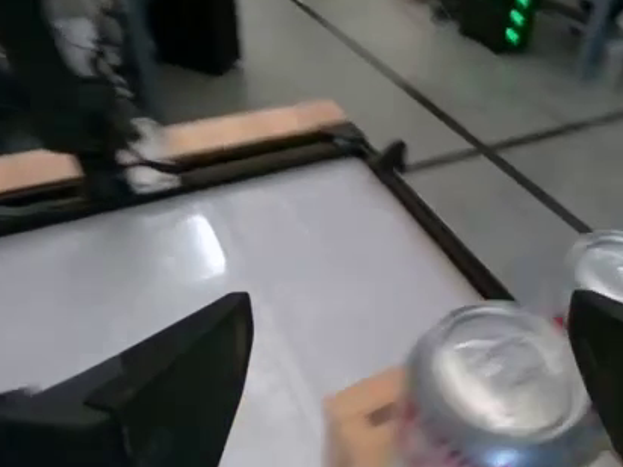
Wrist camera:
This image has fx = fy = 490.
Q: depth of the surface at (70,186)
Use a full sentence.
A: Seen from the camera, the surface at (70,186) lies at a depth of 26 inches.
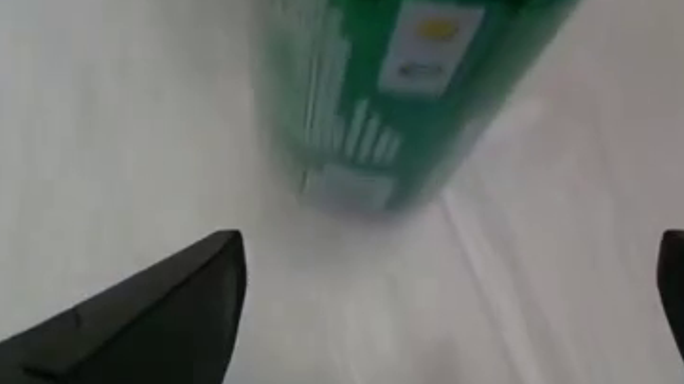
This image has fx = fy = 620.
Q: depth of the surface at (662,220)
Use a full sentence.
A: Seen from the camera, the surface at (662,220) lies at a depth of 7 inches.
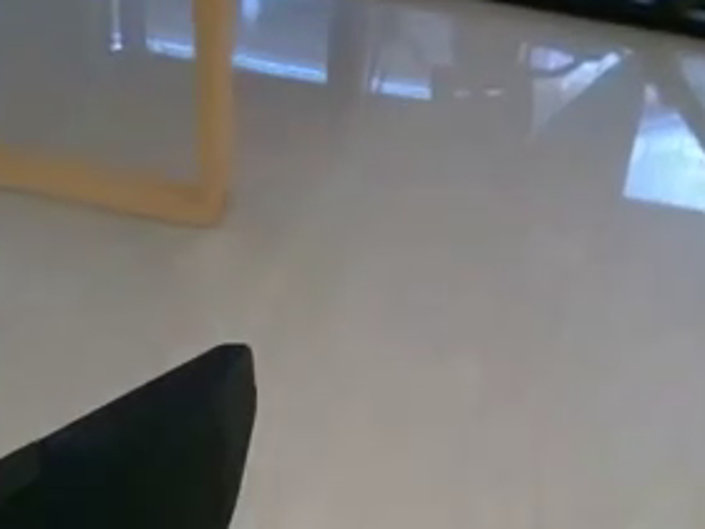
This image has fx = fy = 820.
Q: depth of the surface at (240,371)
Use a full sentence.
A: Seen from the camera, the surface at (240,371) lies at a depth of 4 inches.
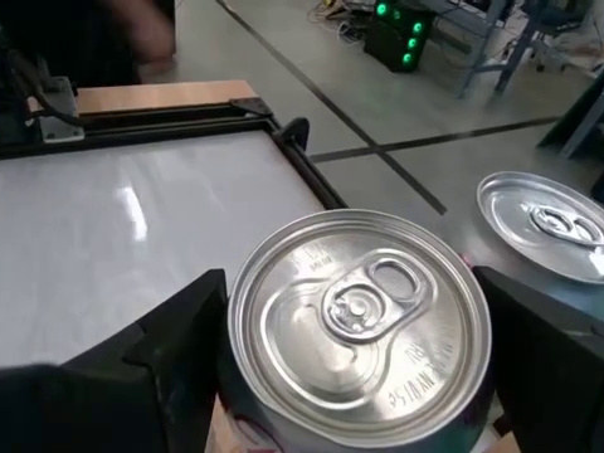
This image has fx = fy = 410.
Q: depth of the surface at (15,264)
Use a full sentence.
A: Seen from the camera, the surface at (15,264) lies at a depth of 17 inches.
